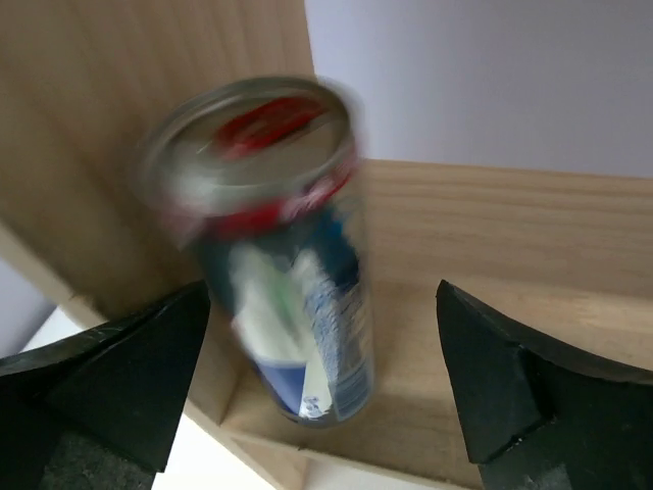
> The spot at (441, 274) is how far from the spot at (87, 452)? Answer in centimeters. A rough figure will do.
Roughly 18 cm
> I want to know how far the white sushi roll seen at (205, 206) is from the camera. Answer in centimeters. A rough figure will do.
White sushi roll not visible
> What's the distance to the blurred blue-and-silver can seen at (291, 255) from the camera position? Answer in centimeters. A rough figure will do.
Roughly 10 cm
